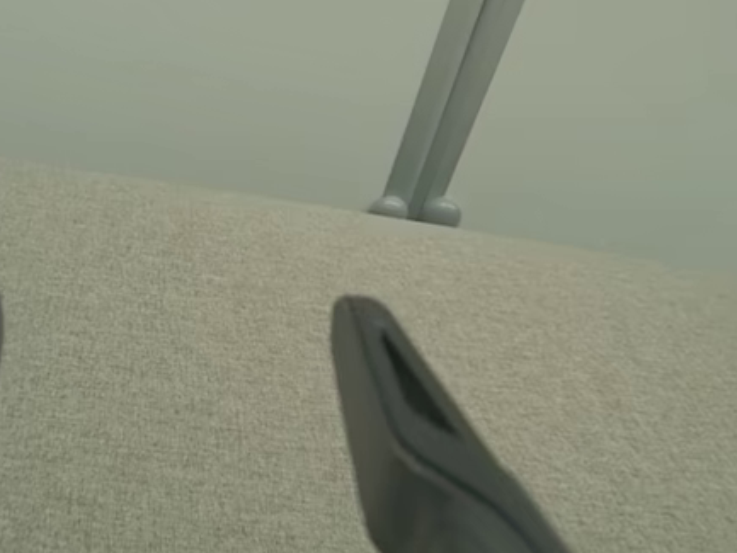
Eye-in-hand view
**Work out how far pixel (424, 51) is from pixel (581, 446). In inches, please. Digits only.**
18.6

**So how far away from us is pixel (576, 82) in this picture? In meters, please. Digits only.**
0.801

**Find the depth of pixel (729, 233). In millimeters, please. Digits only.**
916

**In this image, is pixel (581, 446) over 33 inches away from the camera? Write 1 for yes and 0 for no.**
0

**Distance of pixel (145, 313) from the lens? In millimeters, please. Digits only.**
328

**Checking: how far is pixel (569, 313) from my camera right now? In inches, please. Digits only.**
17.1

